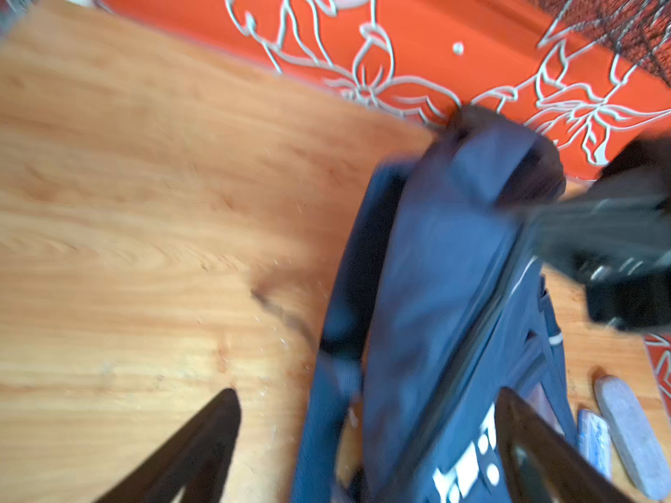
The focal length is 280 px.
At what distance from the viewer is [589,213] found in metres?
0.137

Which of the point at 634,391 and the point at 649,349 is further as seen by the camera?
the point at 649,349

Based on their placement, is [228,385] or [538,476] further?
[228,385]

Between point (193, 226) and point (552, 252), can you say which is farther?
point (193, 226)

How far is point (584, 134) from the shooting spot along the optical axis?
55.7 centimetres

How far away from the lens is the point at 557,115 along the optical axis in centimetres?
52.5

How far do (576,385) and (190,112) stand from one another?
732 millimetres

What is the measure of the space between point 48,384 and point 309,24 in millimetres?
523

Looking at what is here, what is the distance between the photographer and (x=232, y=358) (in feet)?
1.099

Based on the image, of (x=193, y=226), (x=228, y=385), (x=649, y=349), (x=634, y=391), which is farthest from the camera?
(x=649, y=349)

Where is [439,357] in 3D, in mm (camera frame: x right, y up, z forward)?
(60, -56, 156)

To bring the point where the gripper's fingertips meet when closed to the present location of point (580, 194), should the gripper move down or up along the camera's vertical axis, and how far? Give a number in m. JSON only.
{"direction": "up", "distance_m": 0.077}

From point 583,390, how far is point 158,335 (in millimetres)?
636

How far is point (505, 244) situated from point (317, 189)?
0.322 meters

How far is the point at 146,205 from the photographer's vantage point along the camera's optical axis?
1.196 feet

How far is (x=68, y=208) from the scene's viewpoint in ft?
1.123

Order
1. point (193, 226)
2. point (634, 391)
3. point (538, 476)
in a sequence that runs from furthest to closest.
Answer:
point (634, 391) > point (193, 226) > point (538, 476)

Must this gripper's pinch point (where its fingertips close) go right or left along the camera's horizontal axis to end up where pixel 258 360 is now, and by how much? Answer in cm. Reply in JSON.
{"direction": "left", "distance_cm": 9.6}

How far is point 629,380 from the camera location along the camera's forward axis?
0.480 m

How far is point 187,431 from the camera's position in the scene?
0.082 metres

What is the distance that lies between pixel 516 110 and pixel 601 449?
0.568 metres

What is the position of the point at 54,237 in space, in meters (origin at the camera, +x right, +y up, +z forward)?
(-0.294, 0.015, 0.330)

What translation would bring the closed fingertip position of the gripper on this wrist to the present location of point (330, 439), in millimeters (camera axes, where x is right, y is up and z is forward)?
(-13, -137, 211)

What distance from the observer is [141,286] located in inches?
13.22

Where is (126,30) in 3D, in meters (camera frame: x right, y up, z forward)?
(-0.302, 0.303, 0.436)

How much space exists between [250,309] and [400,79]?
0.449 metres

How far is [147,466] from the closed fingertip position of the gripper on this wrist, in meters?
0.057
